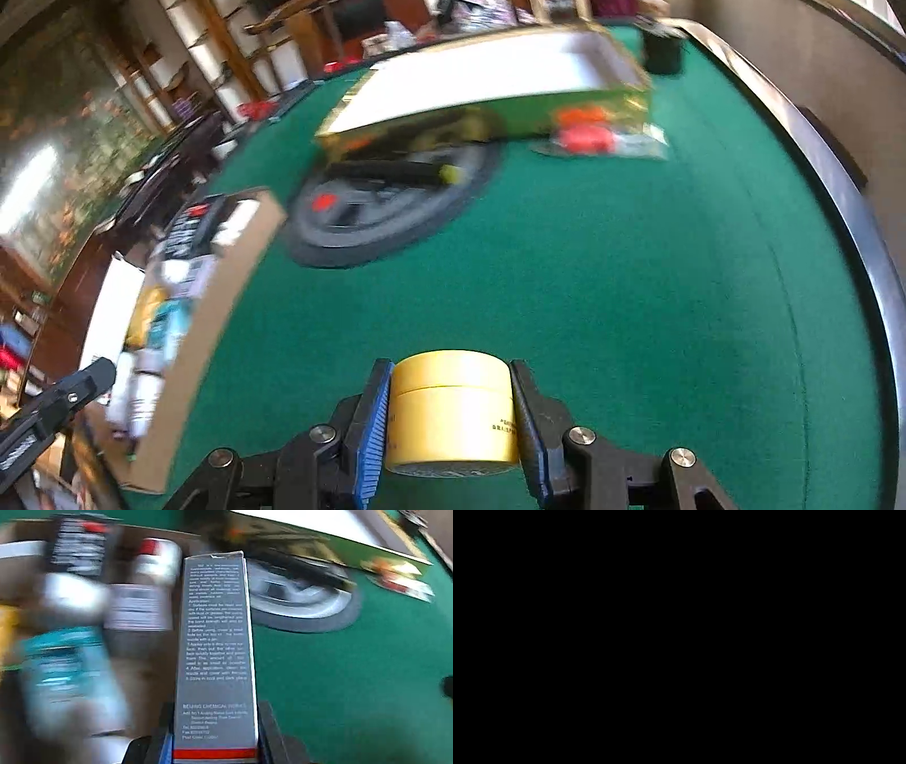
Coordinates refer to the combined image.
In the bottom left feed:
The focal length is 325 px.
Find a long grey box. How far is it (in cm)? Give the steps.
Location: (216, 662)
Edges: (177, 665), (253, 665)
Size in pixels = 253 − 177 = 76 px
Real size ≈ 2.7 cm
Depth = focal length × real size ÷ size in pixels = 325 × 2.7 ÷ 76 = 11.5 cm
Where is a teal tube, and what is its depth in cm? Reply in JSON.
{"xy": [65, 678], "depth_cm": 19.2}
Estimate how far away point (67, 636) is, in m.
0.216
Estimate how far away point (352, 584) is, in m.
0.376
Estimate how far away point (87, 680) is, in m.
0.197
